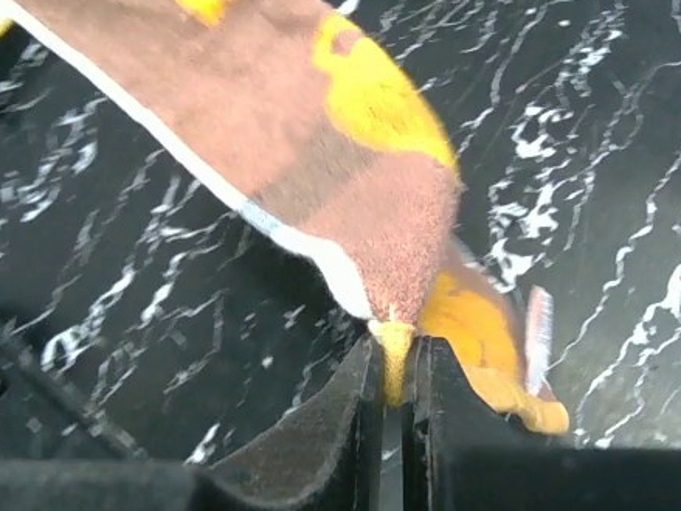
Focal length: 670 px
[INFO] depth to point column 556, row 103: 452 millimetres
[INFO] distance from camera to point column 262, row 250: 484 millimetres
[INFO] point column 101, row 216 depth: 535 millimetres
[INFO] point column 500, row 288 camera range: 422 millimetres
